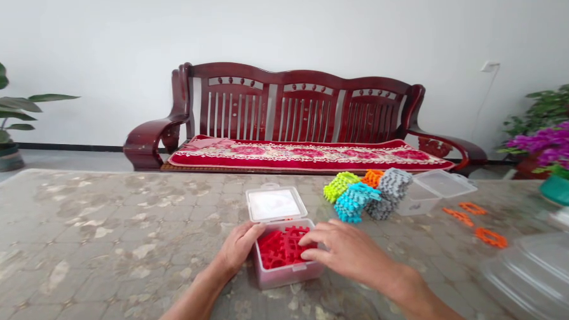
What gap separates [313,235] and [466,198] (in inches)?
25.95

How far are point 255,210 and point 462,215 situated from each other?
606 millimetres

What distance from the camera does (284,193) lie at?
48.5 cm

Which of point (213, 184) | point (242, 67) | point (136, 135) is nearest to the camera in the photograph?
point (213, 184)

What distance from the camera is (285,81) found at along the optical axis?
50.57 inches

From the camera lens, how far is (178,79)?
1.121 metres

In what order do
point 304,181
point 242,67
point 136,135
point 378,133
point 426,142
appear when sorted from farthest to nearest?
point 378,133, point 426,142, point 242,67, point 136,135, point 304,181

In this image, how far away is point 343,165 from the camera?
3.532 feet

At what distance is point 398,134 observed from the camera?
5.237 feet

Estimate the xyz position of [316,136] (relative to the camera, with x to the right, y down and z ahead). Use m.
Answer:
(0.236, -0.233, 1.474)

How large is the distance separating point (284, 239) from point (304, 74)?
1.333m

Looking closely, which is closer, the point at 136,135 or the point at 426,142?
the point at 136,135

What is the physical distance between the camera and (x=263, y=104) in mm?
1329

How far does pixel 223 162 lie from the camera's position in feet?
3.207

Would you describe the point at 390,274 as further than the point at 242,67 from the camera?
No

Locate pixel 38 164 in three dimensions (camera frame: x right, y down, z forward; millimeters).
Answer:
(-1722, 39, 1355)

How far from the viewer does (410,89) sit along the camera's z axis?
1443 millimetres

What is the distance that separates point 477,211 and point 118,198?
3.371 feet

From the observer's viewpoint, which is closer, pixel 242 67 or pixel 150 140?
pixel 150 140

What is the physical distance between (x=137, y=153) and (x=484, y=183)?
4.725 ft

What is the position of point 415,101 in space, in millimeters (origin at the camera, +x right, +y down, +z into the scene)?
(963, -576, 1454)

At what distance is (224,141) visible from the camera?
4.264ft

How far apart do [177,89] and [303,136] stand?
0.926 meters
